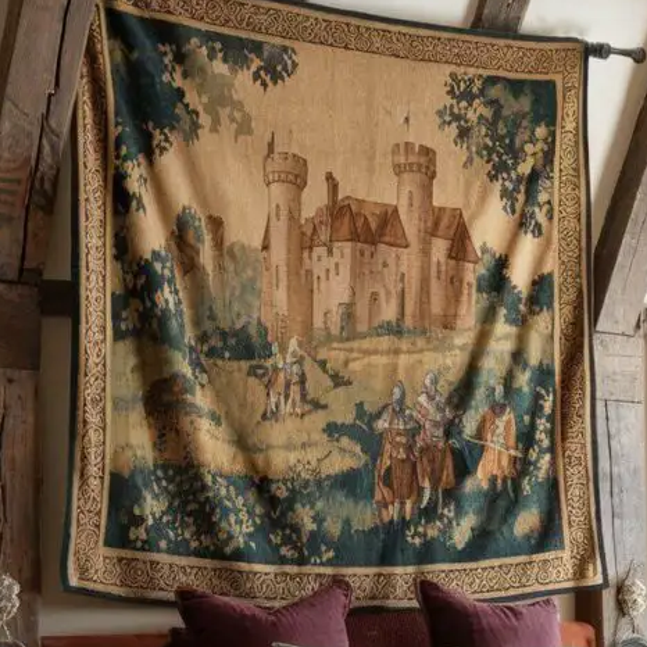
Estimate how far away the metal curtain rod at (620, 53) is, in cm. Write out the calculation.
Edges: (585, 50), (646, 56)
Physical size ~ 18.9 cm
Size in the image = sqrt((646 - 585)**2 + (56 - 50)**2) = 61 px
Focal length ~ 1560 px
Depth = focal length * physical size / size in the image = 1560 * 18.9 / 61 = 483.3 cm
